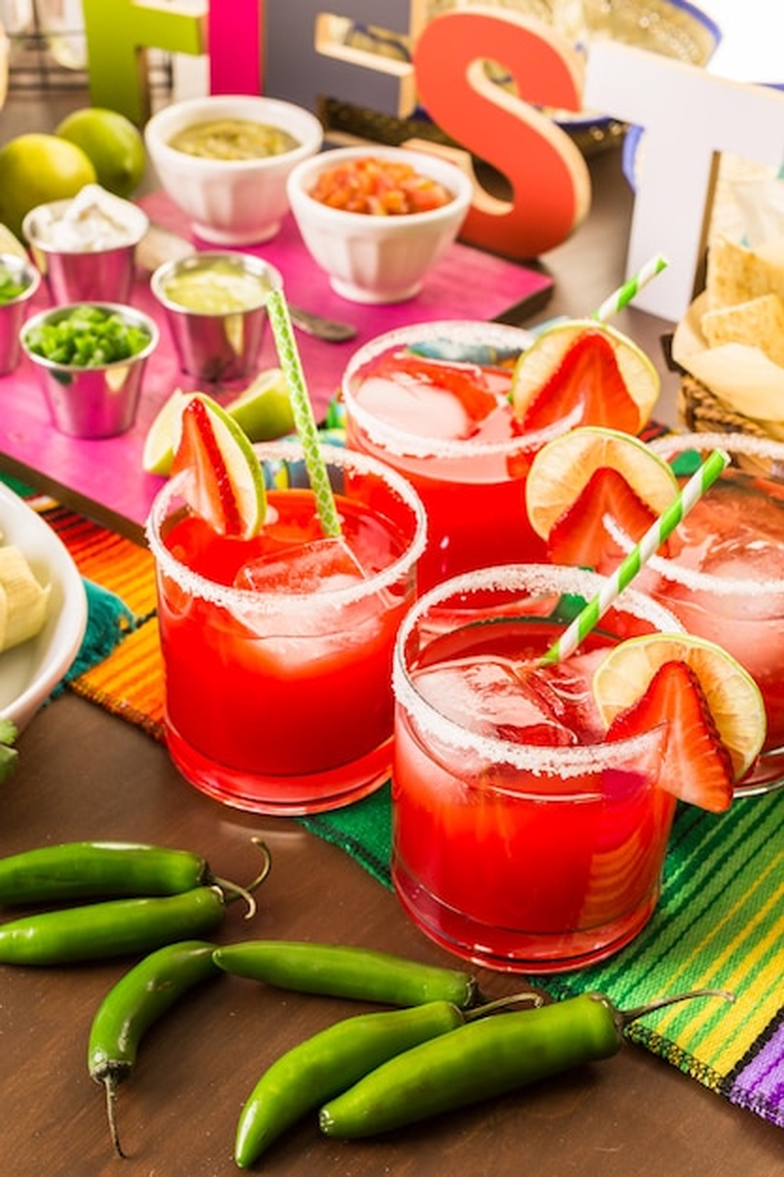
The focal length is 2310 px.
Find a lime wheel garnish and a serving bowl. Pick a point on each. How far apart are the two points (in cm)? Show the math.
Lime wheel garnish: pixel (687, 711), depth ≈ 65.0 cm
Serving bowl: pixel (378, 235), depth ≈ 102.3 cm
Gap across the image ≈ 21.0 cm
Depth gap = 102.3 − 65.0 = 37.3 cm
Straight-line distance = √(gap across the image² + depth gap²) = √(21.0² + 37.3²) = 42.8 cm
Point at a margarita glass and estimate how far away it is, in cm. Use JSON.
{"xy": [521, 775], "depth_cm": 65.3}
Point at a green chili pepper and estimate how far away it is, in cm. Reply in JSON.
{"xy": [486, 1063], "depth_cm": 64.1}
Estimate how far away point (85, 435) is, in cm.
93.1
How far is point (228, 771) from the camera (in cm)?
74.2
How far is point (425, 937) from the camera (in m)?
0.70
